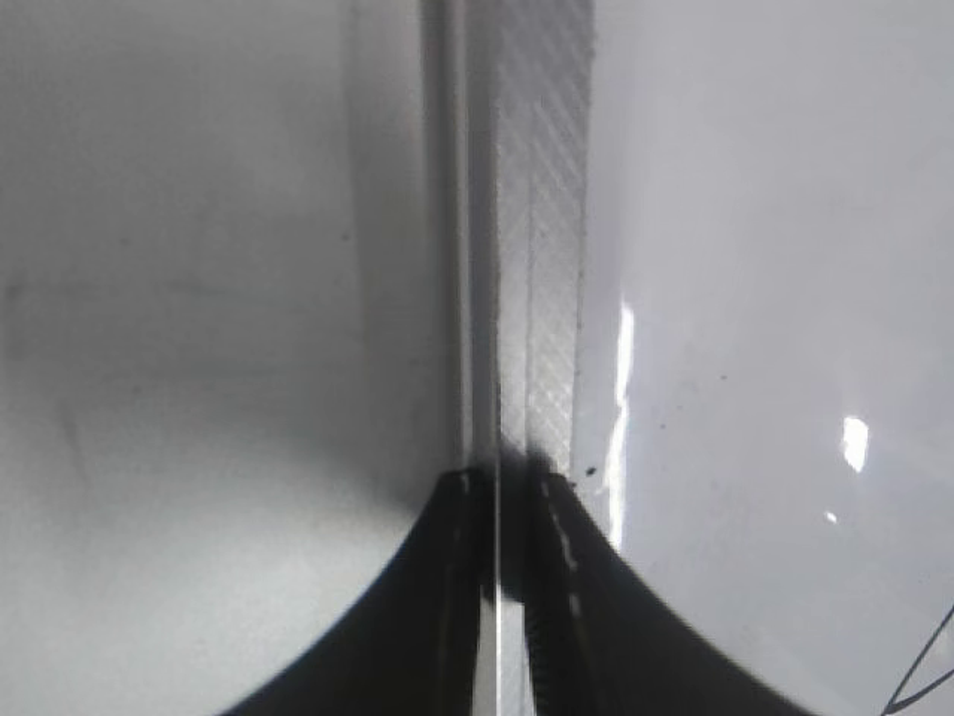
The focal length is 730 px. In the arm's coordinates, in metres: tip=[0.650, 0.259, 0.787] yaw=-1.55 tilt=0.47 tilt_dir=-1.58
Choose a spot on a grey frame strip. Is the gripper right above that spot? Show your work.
Grey frame strip: pixel (538, 224)
Where the gripper would land: (493, 550)
Offset right in the image ≈ 0.008 m
Offset up in the image ≈ 0.053 m
Image right, in the arm's axes = (cos(yaw), sin(yaw)) = (cos(-1.55), sin(-1.55)) = (0.021, -1.000)
Image up, in the arm's axes = (-sin(yaw), cos(yaw)) = (1.000, 0.021)
Move = offset right × image right + offset up × image up = 0.008 × (0.021, -1.000) + 0.053 × (1.000, 0.021) = (0.053, -0.007) m
Goal = tip + move = (0.650, 0.259) + (0.053, -0.007) = (0.703, 0.252) m
Length of the move = √(0.053² + (-0.007)²) = 0.053 m
Lined up (within 0.02 m)? 0.053 ≥ 0.02, so no
